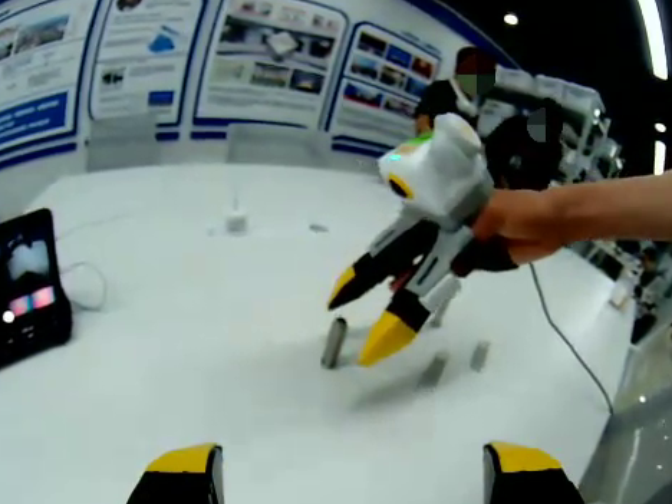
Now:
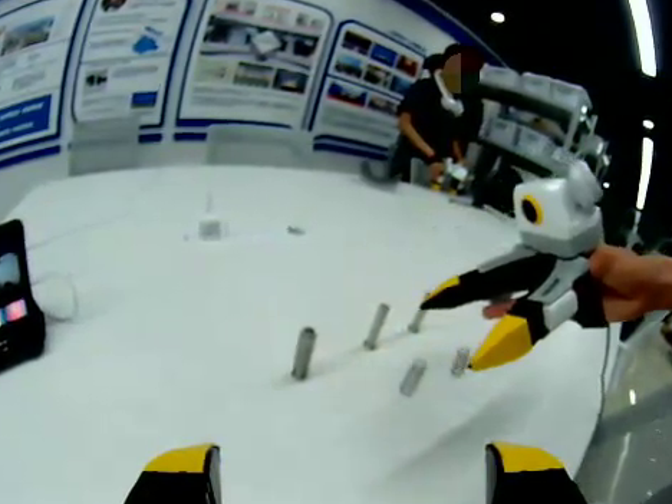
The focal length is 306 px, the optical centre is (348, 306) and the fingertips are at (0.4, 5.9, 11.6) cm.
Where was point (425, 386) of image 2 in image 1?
[445, 380]
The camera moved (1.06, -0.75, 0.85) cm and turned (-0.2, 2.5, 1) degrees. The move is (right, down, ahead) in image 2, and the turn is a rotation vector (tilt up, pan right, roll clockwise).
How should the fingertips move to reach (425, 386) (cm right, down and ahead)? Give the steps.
Match in image 1: (445, 380)
Lens distortion: too large to triangulate
Estimated depth ≈ 31.7 cm
Right of the camera ≈ 8.4 cm
Down from the camera ≈ 8.7 cm
From the fingertips = (right, down, depth) - fingertips = (8.4, 8.7, 31.7) - (0.4, 5.9, 11.6) = (8.0, 2.8, 20.1) cm
Would the fingertips close on that exact spot? no
